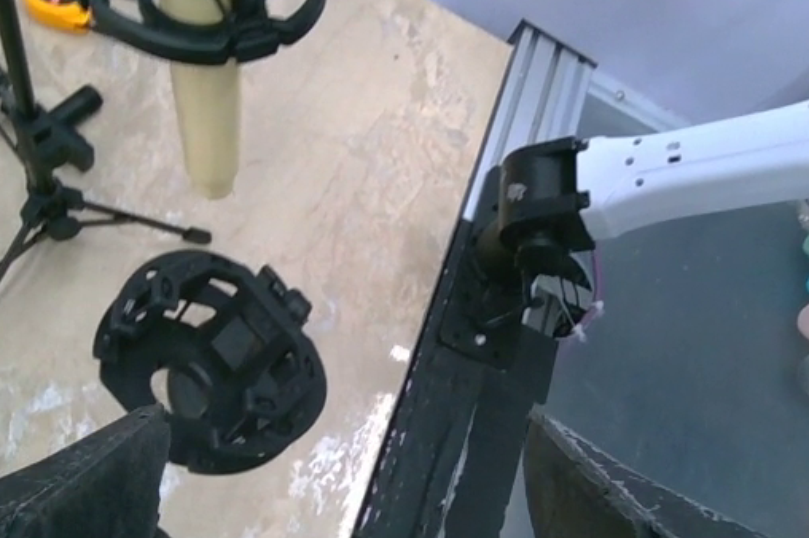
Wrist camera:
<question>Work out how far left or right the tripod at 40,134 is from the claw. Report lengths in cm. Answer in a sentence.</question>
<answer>The lateral offset of the tripod at 40,134 from the gripper fingertips is 18.8 cm to the left.</answer>
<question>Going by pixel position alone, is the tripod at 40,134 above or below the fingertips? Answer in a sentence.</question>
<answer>The tripod at 40,134 appears above the fingertips in the photo.</answer>
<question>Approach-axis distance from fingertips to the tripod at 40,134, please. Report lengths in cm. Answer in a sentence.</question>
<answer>Along where the gripper points, the separation between its tips and the tripod at 40,134 is 25.7 cm.</answer>
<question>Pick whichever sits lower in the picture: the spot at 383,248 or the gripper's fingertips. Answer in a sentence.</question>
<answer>In the picture, the gripper's fingertips appear lower than the spot at 383,248.</answer>
